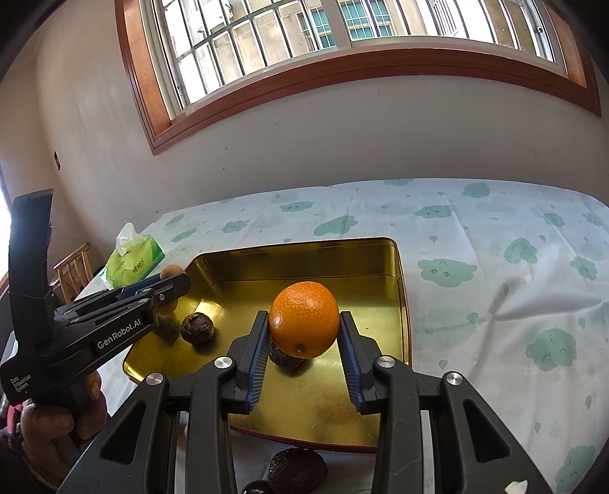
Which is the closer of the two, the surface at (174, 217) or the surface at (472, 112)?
the surface at (472, 112)
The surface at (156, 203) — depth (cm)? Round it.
92 cm
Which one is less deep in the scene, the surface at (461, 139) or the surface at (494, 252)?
the surface at (494, 252)
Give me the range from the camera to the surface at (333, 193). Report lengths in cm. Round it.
44 cm
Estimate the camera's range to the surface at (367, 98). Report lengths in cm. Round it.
43 cm
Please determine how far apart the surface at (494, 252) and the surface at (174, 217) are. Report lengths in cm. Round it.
75 cm
